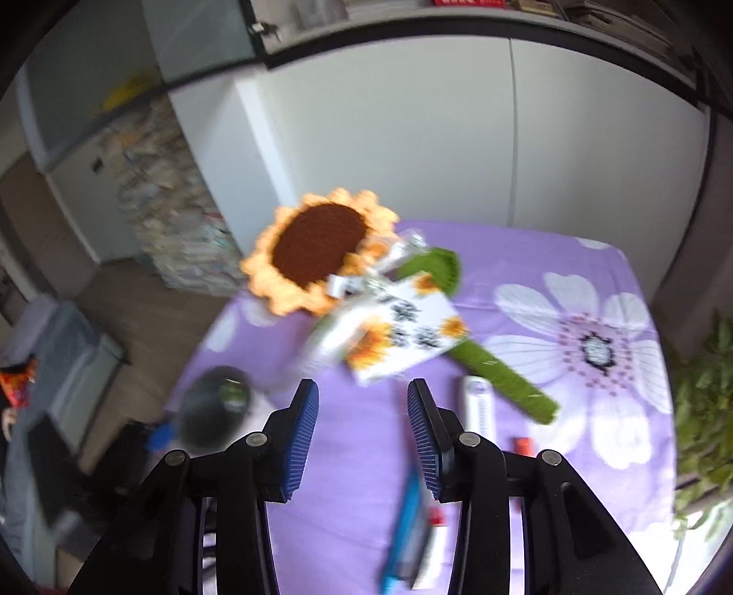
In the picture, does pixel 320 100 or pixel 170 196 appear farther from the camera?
pixel 170 196

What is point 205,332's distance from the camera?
1109 millimetres

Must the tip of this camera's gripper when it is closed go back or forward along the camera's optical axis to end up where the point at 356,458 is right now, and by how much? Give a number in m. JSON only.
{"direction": "forward", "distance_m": 0.086}

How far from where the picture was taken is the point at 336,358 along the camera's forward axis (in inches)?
9.67

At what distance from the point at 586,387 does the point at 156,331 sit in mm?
1633

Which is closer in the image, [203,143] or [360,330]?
[360,330]

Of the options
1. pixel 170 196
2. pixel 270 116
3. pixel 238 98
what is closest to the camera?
pixel 238 98

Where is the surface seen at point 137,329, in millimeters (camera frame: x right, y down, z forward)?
(-1316, 95, 1250)

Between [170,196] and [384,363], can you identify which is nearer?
[384,363]

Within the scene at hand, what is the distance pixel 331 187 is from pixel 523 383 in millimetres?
603

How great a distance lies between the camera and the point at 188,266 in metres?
1.160

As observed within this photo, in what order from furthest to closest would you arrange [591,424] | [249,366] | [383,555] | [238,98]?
1. [238,98]
2. [249,366]
3. [591,424]
4. [383,555]

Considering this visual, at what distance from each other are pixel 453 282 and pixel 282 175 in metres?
0.526

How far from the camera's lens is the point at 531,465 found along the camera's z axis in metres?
0.063

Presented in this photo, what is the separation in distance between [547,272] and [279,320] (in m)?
0.346

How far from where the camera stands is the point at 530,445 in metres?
0.181

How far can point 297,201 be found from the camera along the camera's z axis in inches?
27.04

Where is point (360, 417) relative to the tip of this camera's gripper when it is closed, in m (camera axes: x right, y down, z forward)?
(-0.004, 0.056, 0.111)

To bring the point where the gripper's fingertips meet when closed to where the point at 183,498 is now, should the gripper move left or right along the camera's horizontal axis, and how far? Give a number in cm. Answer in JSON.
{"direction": "left", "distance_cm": 4.9}

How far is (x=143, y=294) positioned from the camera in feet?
4.863

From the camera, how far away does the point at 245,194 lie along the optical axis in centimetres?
63.8

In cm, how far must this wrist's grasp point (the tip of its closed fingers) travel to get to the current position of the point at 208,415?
11.4

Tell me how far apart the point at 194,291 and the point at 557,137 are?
5.338 ft

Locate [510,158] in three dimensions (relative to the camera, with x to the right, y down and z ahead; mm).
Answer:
(291, -309, 448)

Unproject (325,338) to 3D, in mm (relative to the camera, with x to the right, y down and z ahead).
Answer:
(-33, 21, 239)

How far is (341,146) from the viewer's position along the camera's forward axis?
1.776 ft

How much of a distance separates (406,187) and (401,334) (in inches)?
17.55
